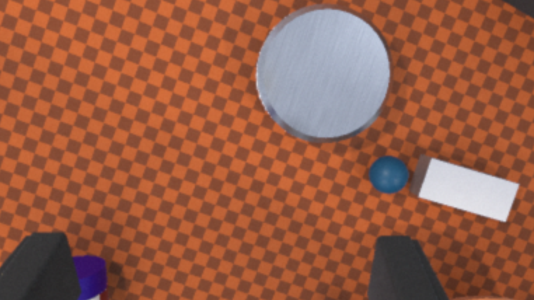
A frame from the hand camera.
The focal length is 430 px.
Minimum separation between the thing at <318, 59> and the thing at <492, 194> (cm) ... 5
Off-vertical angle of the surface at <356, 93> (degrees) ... 90
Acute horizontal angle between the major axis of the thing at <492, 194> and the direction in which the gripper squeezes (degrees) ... 16
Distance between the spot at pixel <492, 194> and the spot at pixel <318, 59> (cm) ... 15
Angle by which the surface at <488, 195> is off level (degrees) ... 0
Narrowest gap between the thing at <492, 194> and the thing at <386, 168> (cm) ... 1
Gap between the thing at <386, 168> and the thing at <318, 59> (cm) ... 3
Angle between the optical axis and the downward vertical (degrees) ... 9
